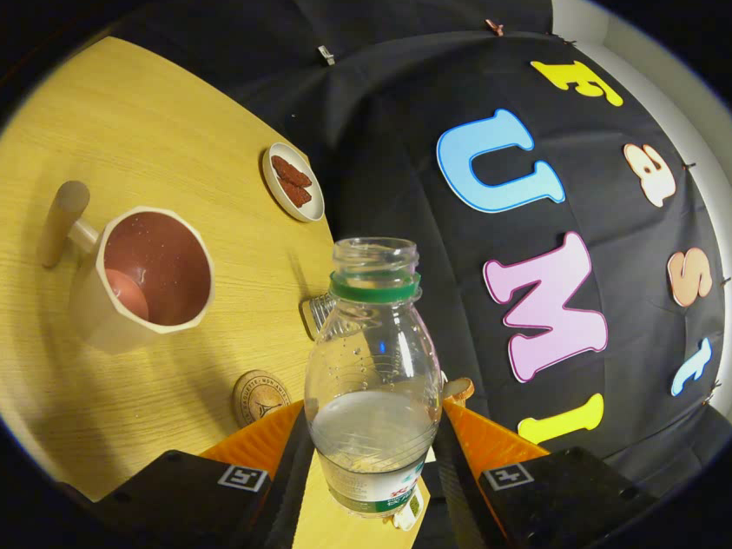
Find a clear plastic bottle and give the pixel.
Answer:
(372, 370)

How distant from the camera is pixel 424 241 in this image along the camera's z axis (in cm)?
67.4

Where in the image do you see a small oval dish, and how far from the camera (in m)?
(293, 181), 0.579 m

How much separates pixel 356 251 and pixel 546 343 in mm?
693

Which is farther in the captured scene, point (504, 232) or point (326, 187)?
point (326, 187)

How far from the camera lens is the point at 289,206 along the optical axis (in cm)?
51.7

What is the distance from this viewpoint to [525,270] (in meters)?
0.602

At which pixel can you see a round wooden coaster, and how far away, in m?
(260, 394), 0.287 m

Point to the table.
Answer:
(73,135)

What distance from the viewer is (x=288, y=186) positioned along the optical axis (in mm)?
562

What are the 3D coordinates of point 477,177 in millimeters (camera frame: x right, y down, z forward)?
(276, -282, 638)

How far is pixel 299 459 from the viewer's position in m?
0.085

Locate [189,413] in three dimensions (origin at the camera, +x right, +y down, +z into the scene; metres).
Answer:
(-0.170, 0.148, 0.201)

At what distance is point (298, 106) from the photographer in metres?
0.812

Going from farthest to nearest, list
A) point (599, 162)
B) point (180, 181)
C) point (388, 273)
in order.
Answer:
1. point (599, 162)
2. point (180, 181)
3. point (388, 273)

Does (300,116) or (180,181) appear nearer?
(180,181)

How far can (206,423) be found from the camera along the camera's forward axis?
0.209 m

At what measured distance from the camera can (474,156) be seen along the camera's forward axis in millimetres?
640

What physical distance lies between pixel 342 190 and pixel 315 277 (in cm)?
34.4

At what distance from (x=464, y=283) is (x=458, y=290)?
25 millimetres

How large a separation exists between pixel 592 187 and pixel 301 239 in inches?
29.93
